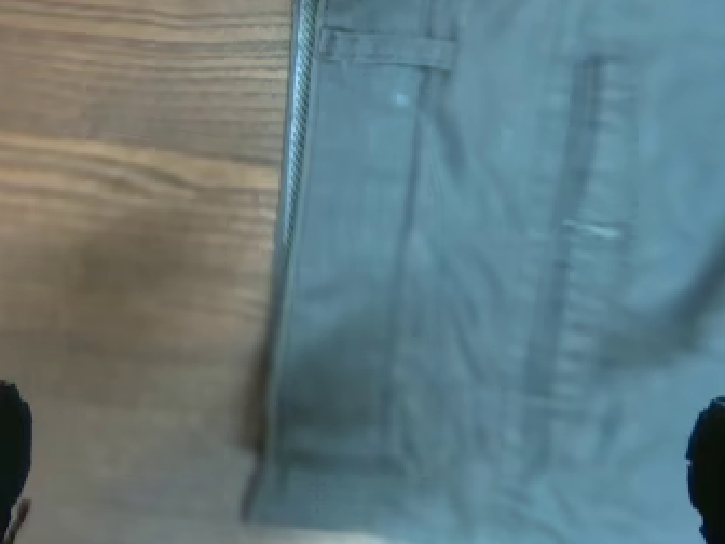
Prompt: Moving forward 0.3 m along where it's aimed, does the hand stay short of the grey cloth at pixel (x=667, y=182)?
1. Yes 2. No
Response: 2

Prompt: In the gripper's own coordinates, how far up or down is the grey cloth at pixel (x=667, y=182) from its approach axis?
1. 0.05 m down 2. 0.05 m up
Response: 1

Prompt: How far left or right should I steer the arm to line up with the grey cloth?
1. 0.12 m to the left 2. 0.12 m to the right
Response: 2

